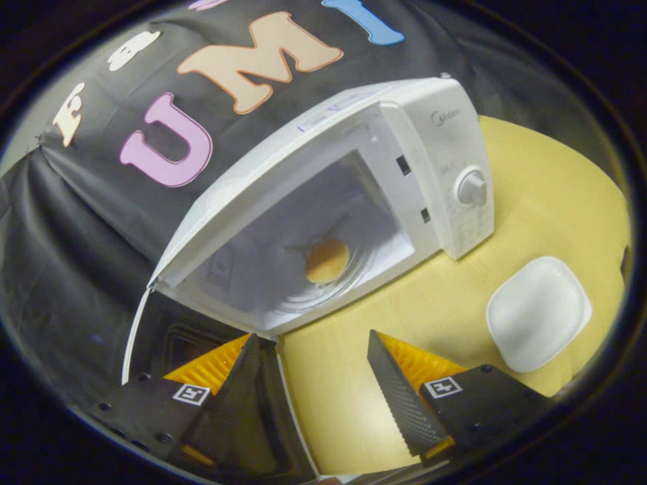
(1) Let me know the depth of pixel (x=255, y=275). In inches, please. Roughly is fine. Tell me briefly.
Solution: Estimated at 17 inches.
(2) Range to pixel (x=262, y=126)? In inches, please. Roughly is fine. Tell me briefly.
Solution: 19 inches, roughly.
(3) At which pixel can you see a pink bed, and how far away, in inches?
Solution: I don't see the pink bed anywhere in the frame.
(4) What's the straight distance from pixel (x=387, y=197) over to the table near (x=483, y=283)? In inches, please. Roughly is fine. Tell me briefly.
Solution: Around 8 inches.
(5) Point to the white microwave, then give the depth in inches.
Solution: (x=443, y=148), 6 inches
